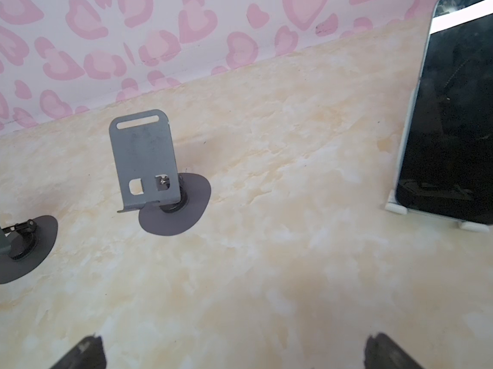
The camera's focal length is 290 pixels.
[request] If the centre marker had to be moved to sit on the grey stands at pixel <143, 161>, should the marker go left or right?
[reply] Left.
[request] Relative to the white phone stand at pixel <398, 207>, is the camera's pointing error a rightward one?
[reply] No.
